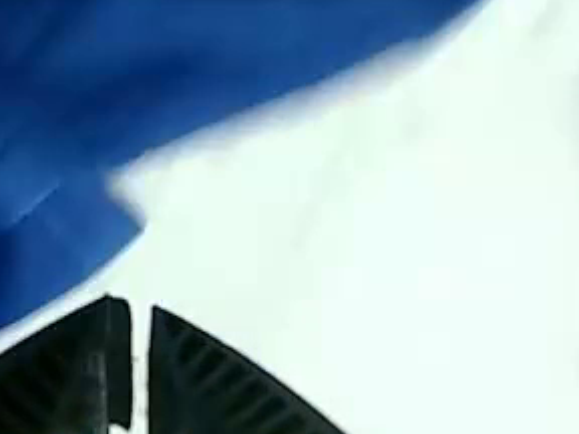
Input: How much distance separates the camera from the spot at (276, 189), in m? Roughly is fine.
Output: Looking through the camera, the spot at (276, 189) is about 0.20m away.
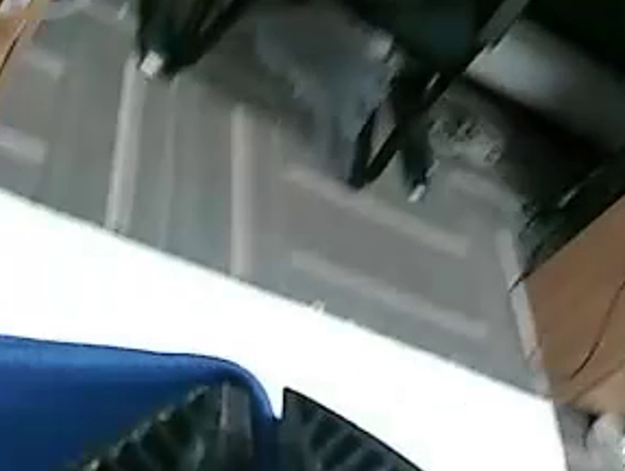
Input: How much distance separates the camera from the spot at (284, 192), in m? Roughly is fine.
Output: Looking through the camera, the spot at (284, 192) is about 1.99m away.
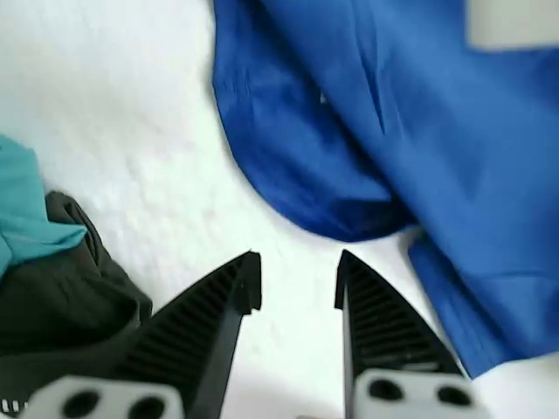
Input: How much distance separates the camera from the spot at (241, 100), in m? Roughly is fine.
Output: Looking through the camera, the spot at (241, 100) is about 0.21m away.
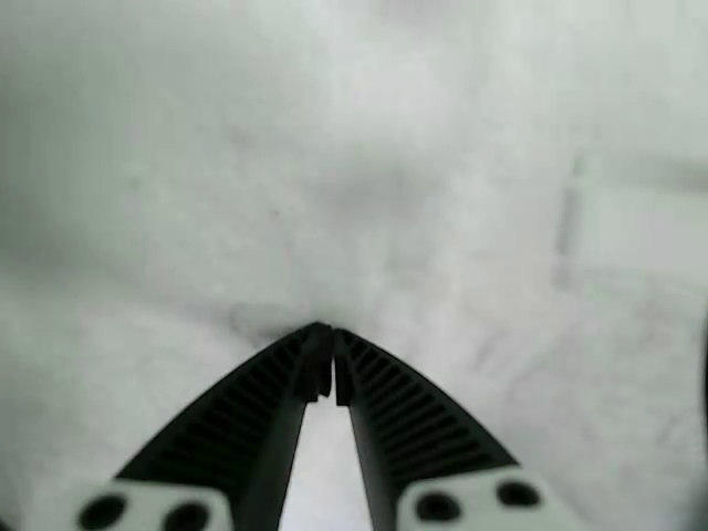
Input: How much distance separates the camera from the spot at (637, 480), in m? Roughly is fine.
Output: Looking through the camera, the spot at (637, 480) is about 0.20m away.
